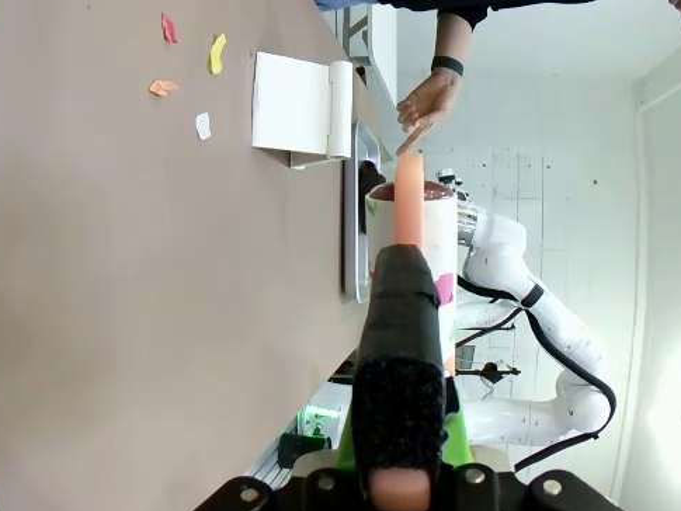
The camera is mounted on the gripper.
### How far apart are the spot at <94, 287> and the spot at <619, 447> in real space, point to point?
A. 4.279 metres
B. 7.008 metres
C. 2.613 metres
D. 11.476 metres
A

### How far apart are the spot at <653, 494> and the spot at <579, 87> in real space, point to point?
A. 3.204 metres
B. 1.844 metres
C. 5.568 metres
A

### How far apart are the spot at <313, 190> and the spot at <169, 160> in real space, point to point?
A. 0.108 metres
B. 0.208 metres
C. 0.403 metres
C

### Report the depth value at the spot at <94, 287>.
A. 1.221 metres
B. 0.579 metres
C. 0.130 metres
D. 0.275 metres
D

